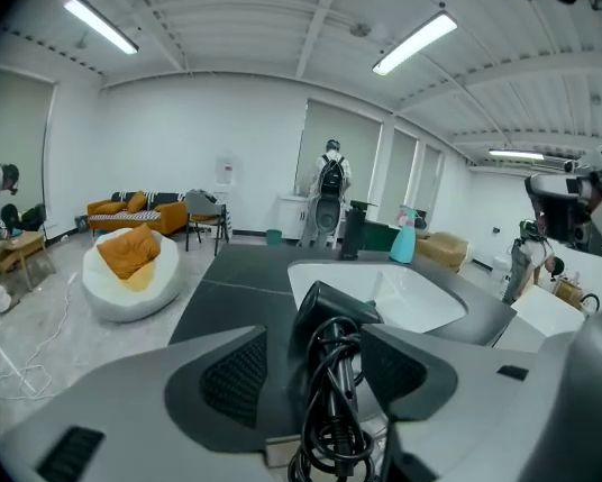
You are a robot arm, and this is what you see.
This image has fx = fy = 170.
Prompt: how far away is the counter at (227, 282) from the camera in this shot
Roughly is fine. Write numbers in words.
Response: thirty-three centimetres

Prompt: Is the spot at pixel (246, 164) in excess of 400 centimetres from the lens?
Response: no

Prompt: So which is further, the spot at pixel (470, 157) or the spot at pixel (393, 92)?
Response: the spot at pixel (470, 157)

Prompt: Please report the distance between the lens and the spot at pixel (453, 111). Roughly is fine. Write numbers in words.
Response: one hundred ninety-two centimetres

Prompt: is the camera less than 500 centimetres away from the spot at pixel (321, 85)
Response: yes

